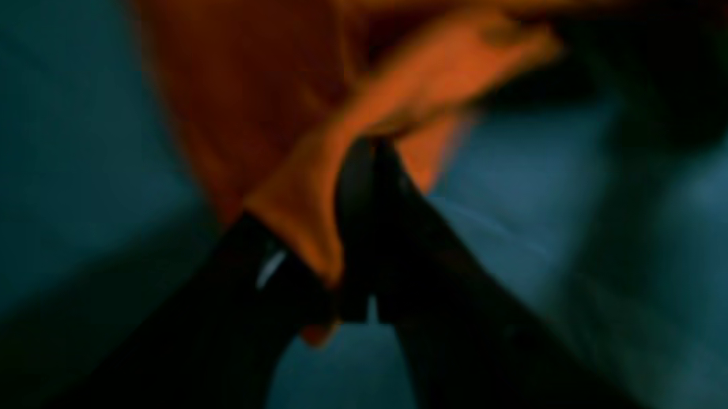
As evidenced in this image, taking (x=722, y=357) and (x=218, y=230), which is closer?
(x=218, y=230)

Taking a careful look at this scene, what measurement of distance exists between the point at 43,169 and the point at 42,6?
6.4 centimetres

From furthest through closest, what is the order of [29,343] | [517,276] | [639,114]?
[639,114], [517,276], [29,343]

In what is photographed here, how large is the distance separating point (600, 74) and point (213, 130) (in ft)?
0.754

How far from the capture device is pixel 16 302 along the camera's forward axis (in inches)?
5.90

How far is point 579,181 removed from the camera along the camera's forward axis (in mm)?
246

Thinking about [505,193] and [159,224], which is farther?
[505,193]

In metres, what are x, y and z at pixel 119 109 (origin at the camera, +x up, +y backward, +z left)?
(0.038, -0.169, 0.098)

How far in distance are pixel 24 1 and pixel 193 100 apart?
0.245 ft

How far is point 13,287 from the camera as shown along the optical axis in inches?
5.91

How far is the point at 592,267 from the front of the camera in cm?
24.0

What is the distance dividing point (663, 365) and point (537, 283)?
95 mm

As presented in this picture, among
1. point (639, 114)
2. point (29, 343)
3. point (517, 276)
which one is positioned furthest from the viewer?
point (639, 114)

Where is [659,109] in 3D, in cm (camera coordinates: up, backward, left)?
(6.0, -27.7, -18.7)

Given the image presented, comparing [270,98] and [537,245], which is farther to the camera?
[537,245]

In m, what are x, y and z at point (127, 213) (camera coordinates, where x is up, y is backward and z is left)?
(-0.004, -0.165, 0.093)

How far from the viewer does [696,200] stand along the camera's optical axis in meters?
0.276

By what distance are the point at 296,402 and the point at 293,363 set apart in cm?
1.6

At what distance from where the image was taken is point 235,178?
0.166 m

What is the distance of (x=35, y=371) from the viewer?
14.9 cm

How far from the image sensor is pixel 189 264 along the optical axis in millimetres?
171

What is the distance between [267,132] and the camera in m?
0.165

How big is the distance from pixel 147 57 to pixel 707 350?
336mm
